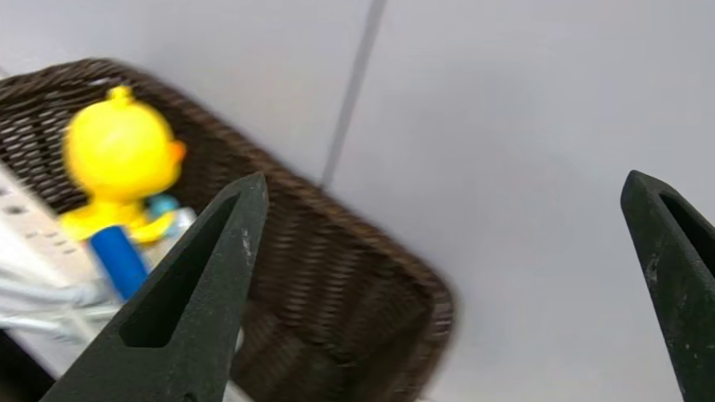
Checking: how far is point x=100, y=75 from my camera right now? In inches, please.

The depth is 13.9 inches.

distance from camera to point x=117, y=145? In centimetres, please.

That's 28.1 centimetres.

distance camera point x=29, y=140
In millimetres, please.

It's 336 millimetres away.

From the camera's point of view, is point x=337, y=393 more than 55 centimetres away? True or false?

false

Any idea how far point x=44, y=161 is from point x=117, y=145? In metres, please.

Looks like 0.102 metres.

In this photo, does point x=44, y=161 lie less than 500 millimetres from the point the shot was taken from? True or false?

true

